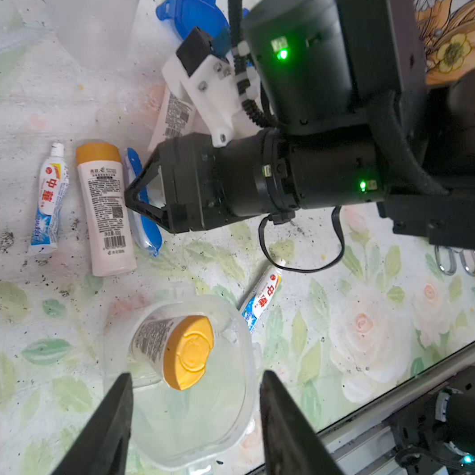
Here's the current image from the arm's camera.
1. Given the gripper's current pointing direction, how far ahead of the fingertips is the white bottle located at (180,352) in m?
0.062 m
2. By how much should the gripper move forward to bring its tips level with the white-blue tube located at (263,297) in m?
0.192 m
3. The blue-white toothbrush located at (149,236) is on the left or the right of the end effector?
left
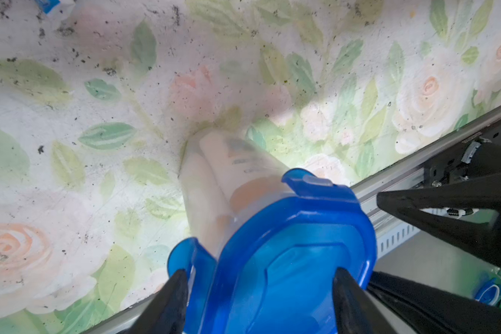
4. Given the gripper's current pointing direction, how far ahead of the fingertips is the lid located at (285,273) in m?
0.010 m
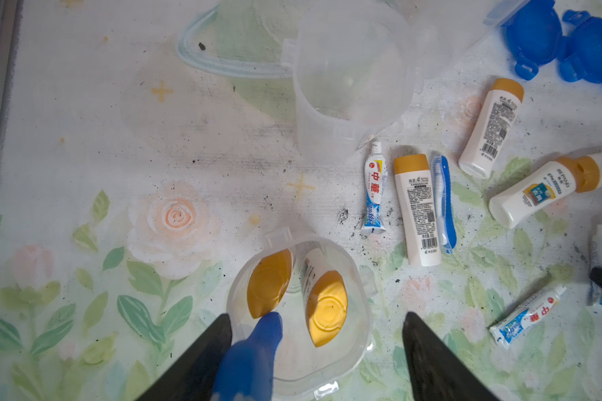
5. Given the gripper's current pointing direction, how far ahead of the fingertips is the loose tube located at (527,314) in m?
0.121 m
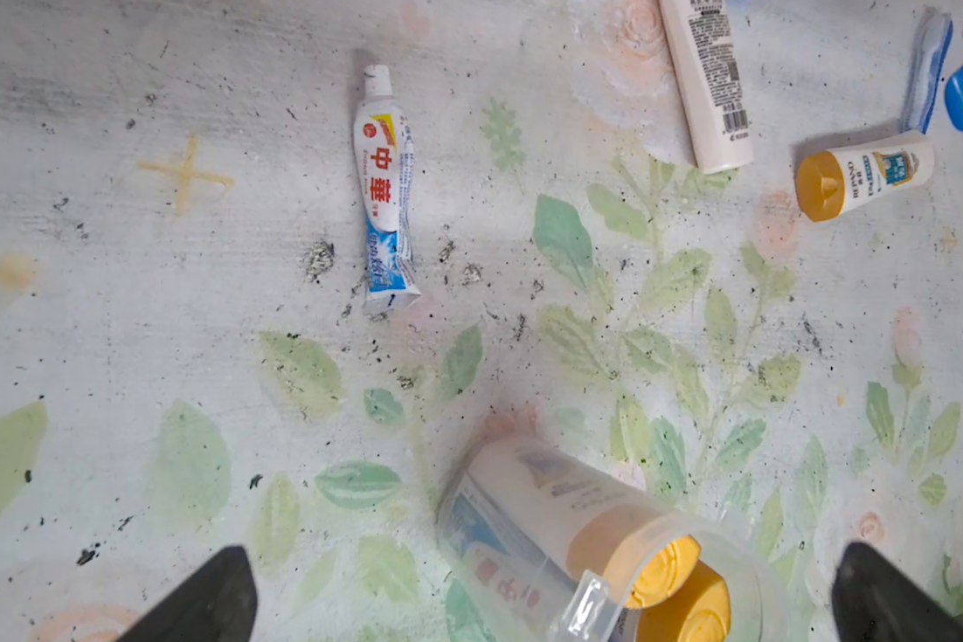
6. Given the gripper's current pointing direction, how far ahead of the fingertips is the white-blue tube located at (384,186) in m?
0.176 m
